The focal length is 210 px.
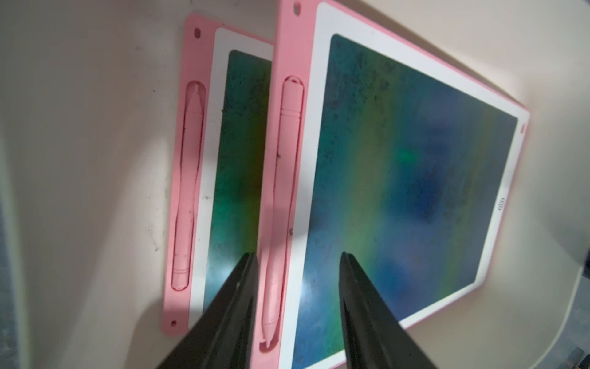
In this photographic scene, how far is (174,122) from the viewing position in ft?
0.402

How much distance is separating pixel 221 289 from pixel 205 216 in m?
0.072

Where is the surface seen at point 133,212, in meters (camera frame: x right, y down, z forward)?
(-0.097, 0.018, 0.122)

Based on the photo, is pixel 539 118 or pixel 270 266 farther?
pixel 539 118

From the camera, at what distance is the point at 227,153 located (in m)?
0.135

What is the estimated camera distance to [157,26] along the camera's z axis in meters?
0.112

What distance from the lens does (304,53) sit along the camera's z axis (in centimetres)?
8.8

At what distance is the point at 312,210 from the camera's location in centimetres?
11.0

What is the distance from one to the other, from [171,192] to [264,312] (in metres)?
0.085

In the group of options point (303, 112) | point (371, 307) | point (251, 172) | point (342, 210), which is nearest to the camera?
point (371, 307)

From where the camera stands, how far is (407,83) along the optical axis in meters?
0.117

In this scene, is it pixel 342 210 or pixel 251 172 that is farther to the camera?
pixel 251 172

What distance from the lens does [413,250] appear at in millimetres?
151

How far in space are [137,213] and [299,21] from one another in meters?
0.131

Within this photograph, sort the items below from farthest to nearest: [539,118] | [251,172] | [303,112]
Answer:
[539,118], [251,172], [303,112]

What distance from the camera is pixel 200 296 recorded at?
13.9cm

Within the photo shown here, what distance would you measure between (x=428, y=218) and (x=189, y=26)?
0.629 ft

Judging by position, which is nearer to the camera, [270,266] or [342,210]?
[270,266]

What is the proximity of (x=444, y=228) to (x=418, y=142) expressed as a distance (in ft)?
0.253

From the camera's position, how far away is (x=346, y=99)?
4.04 inches

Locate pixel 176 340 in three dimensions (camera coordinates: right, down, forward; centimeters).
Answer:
(-8.0, 10.1, 13.7)

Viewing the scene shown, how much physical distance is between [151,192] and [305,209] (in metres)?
0.094

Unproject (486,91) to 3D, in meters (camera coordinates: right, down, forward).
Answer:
(0.139, -0.060, 0.149)
